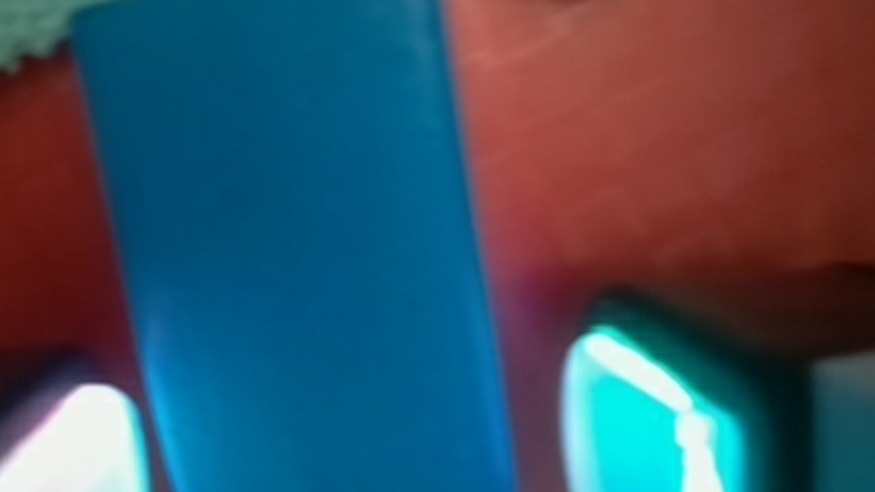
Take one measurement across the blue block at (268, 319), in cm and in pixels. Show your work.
Actual size ≈ 2.7 cm
Edge pixels: (138, 341), (486, 283)
Size in pixels = √((486 - 138)² + (341 - 283)²) = 353 px
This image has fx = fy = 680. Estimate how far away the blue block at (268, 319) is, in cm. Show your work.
Distance from the camera = focal length · actual size / size in pixels = 680 · 2.7 / 353 = 5.2 cm
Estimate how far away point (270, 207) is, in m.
0.050
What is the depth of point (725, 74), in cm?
7.0
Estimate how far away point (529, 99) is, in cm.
7.0
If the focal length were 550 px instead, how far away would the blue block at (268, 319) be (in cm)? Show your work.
Distance from the camera = focal length · actual size / size in pixels = 550 · 2.7 / 353 = 4.2 cm
